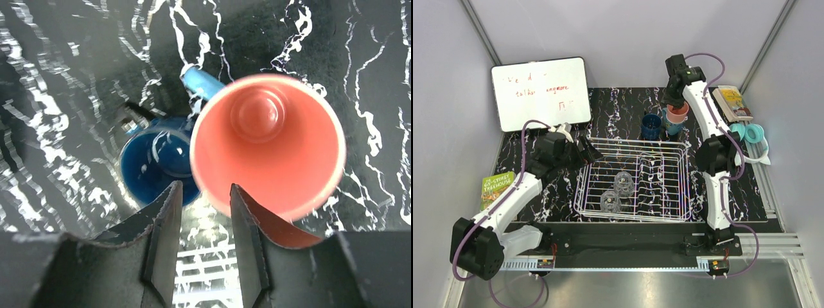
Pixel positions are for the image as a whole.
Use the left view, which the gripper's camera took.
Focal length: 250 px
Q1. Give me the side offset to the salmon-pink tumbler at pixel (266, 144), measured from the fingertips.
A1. 6.1 centimeters right.

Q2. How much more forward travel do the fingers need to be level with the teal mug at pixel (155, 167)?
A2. ~11.0 centimeters.

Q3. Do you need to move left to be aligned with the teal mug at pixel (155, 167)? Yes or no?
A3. Yes.

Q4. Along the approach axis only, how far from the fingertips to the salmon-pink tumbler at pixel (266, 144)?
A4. ~8.9 centimeters.

